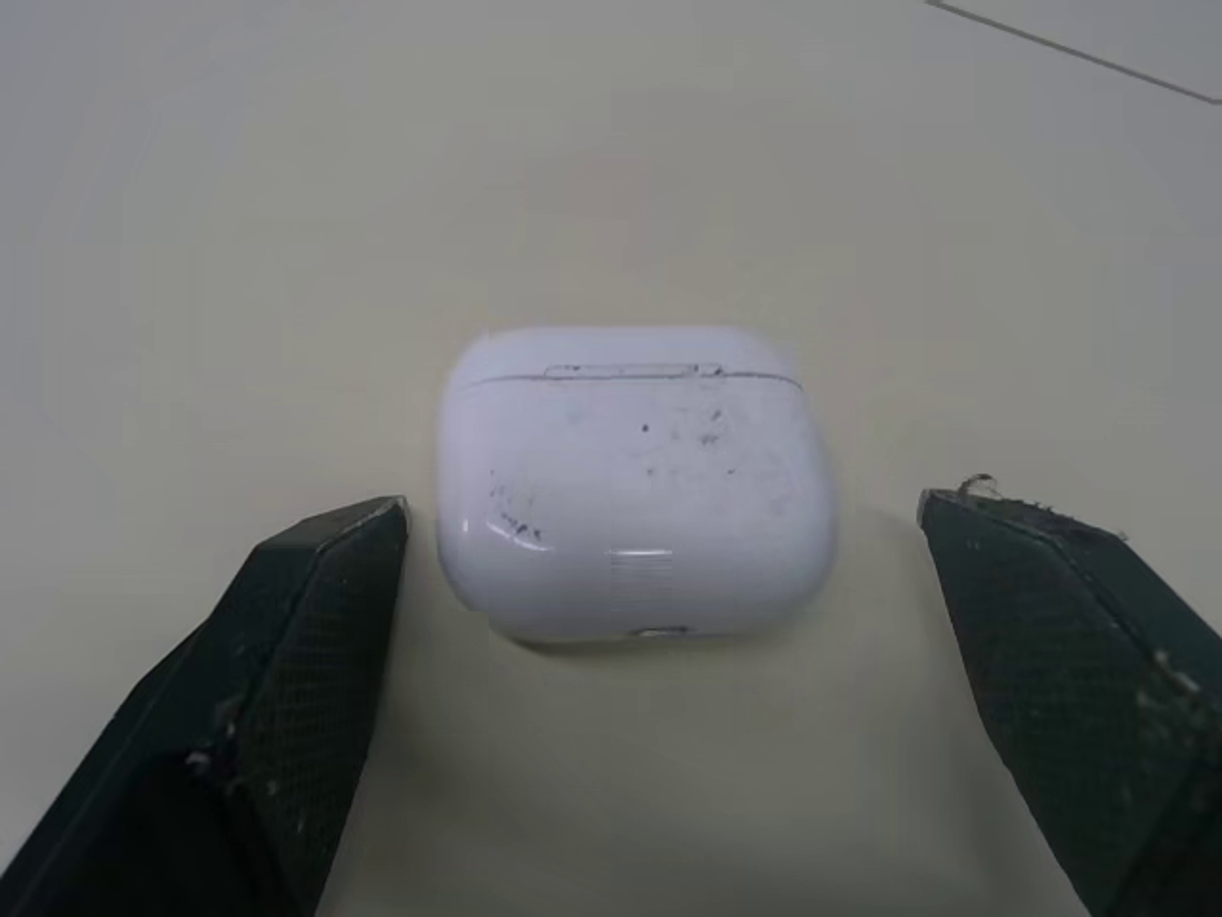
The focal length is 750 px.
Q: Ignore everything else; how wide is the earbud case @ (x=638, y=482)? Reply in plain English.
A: Looks like 4.8 cm.
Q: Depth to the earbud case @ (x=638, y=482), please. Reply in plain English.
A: About 8.5 cm.
